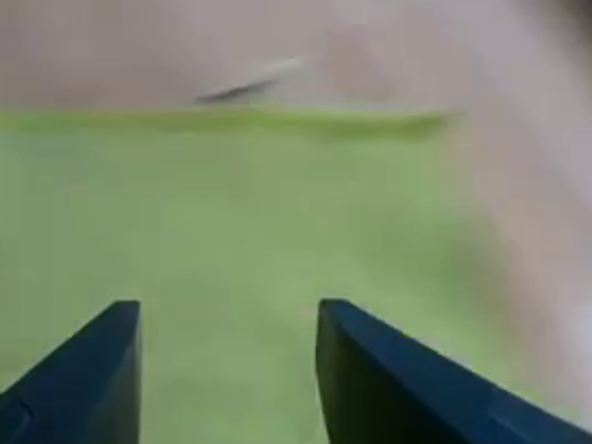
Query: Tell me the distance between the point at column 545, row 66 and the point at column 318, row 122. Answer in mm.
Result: roughly 135 mm
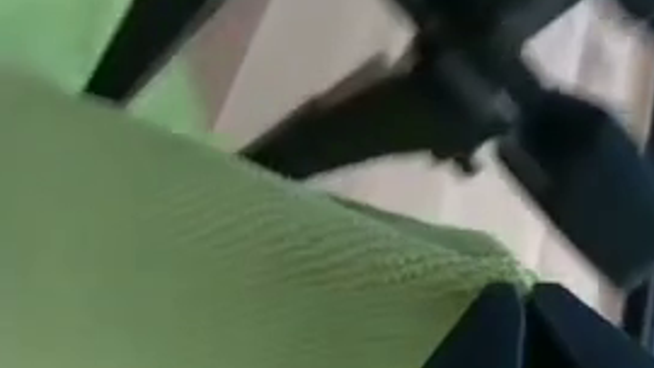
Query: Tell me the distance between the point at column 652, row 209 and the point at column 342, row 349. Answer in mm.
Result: roughly 138 mm
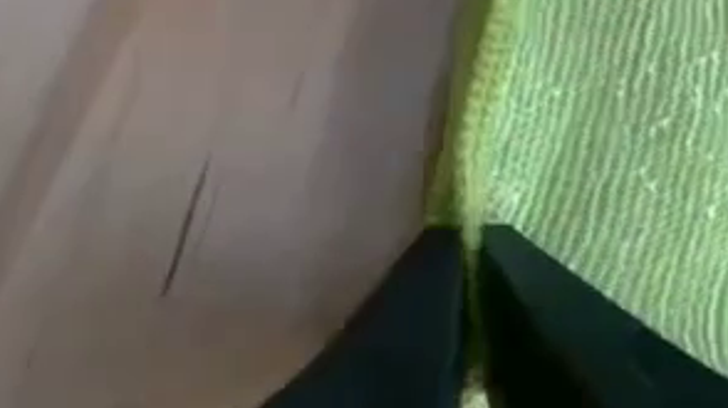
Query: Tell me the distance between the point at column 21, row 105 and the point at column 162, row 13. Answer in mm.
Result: roughly 19 mm
